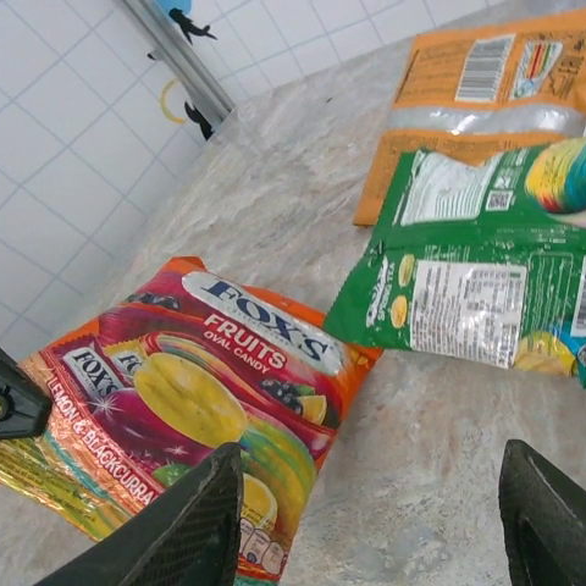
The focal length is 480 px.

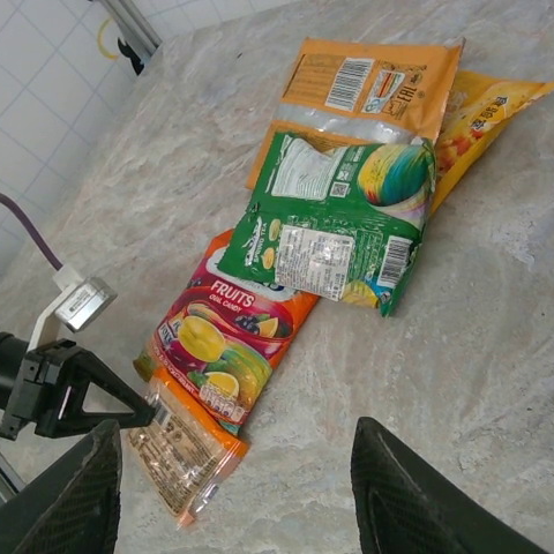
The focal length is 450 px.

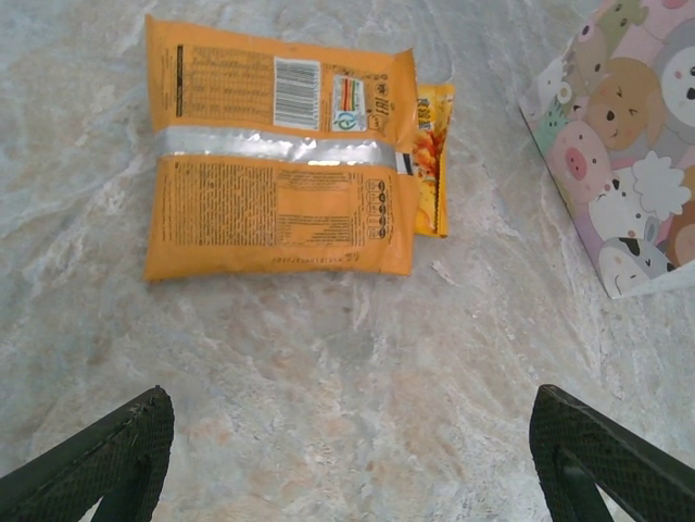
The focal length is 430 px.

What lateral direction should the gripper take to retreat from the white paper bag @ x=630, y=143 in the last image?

left

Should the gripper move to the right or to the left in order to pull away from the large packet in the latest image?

right

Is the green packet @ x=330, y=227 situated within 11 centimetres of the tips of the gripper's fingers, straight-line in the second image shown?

no

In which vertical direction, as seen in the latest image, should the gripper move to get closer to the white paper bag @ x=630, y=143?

up

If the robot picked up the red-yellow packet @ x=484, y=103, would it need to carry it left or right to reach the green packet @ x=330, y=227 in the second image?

left

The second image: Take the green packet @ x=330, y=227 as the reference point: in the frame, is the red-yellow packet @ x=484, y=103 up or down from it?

up

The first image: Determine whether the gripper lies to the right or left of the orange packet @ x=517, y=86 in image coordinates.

left

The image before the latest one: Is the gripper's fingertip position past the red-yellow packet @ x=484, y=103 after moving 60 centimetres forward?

yes

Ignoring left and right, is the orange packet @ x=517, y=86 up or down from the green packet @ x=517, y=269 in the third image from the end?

up

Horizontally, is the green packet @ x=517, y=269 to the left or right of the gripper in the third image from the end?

right

